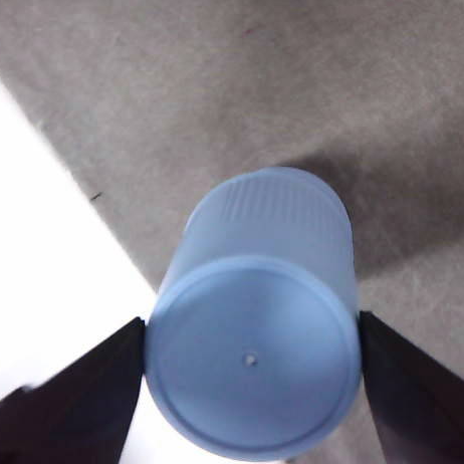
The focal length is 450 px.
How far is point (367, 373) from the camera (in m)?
0.112
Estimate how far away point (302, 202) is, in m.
0.164
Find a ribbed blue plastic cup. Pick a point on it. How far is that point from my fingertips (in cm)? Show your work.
Where the fingertips would meet: pixel (253, 330), depth ≈ 12.3 cm
Ribbed blue plastic cup: pixel (254, 348), depth ≈ 12.3 cm
Ahead = object depth - fingertip depth = 12.3 - 12.3 = 0.0 cm
Right of the fingertips ≈ 0.0 cm
Down from the fingertips ≈ 0.5 cm
Distance = sqrt(ahead^2 + right^2 + down^2) = sqrt(0.0^2 + 0.0^2 + 0.5^2) = 0.5 cm
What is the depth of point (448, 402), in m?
0.079
